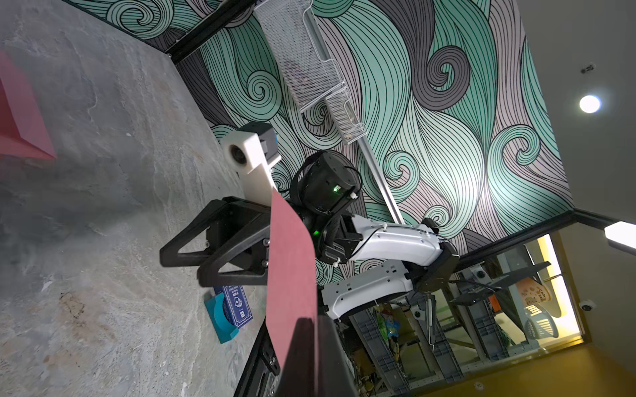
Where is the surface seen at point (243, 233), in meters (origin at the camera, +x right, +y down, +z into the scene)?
(-0.065, 0.028, 0.208)

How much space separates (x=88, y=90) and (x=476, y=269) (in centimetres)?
110.5

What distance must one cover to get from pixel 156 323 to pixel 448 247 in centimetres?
49.2

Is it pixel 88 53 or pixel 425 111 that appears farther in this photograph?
pixel 425 111

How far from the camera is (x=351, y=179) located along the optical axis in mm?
313

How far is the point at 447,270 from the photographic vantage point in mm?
445

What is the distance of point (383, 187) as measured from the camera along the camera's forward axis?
751mm

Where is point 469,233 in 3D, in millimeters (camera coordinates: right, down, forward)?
(552, 104, 792)

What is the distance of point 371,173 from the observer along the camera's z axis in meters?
0.766

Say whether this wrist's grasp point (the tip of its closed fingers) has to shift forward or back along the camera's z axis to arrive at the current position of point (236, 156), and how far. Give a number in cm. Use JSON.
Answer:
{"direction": "forward", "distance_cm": 13.8}

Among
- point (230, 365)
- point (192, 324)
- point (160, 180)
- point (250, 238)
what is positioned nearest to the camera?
point (250, 238)

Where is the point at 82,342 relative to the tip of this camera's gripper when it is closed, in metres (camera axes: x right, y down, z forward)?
(-0.250, 0.091, 0.143)

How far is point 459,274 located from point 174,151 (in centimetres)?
97.0

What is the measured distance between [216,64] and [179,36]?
0.117 metres

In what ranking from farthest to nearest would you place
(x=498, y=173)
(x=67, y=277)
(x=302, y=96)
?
1. (x=498, y=173)
2. (x=302, y=96)
3. (x=67, y=277)

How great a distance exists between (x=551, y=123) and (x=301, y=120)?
781mm

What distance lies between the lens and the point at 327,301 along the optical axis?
0.508m

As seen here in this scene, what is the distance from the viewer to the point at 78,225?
0.922ft

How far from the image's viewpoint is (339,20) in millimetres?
663

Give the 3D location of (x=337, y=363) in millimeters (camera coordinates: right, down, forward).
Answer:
(7, 47, 69)

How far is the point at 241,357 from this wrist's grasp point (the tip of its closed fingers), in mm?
420

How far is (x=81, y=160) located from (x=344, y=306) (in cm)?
52.3

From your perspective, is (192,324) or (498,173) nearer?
(192,324)

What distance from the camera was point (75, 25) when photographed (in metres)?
0.409

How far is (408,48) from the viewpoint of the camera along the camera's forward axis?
66.7cm

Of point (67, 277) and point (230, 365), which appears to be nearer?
point (67, 277)

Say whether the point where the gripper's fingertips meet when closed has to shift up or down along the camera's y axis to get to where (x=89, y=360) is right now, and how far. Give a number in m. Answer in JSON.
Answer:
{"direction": "down", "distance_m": 0.108}
